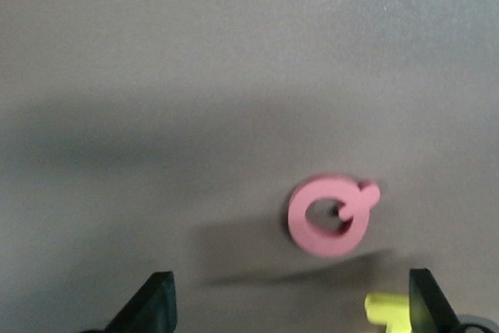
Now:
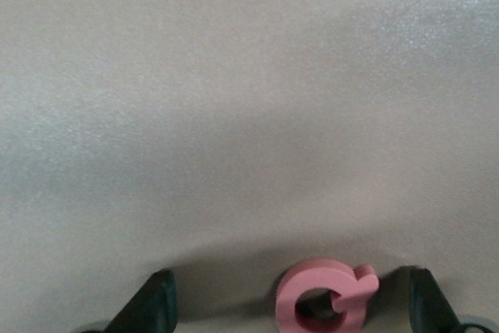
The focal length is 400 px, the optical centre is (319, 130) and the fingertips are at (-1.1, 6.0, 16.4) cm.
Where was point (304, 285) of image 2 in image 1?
[313, 195]
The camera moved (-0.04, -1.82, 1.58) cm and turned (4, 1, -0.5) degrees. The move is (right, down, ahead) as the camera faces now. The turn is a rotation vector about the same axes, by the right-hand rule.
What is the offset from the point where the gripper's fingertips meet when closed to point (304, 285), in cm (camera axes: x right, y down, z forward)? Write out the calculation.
Same point in image 1: (313, 195)
Lens distortion: small
With the camera's turn undone = (313, 195) rotated by (-4, -1, 0.5) degrees = (305, 224)
Shift in y = 224 - 285 = -61 px
Pixels from centre = 224 - 130 = 94 px
Depth = (focal length · move down - pixels from centre · move ahead) / shift = (400 · (-1.82) - 94 · 1.58) / (-61) = (-728 - 148.52) / (-61) = -876.52 / (-61) = 14.4 cm
Right of the camera = (x - centre x) · depth / focal length = (304 - 319) · 14.4 / 400 = -0.5 cm
Down from the camera = (y - centre y) · depth / focal length = (285 - 130) · 14.4 / 400 = 5.6 cm
From the fingertips = (right, down, depth) - fingertips = (-0.5, 5.6, 14.4) - (-1.1, 6.0, 16.4) = (0.6, -0.4, -2.0) cm
Between the fingers? yes
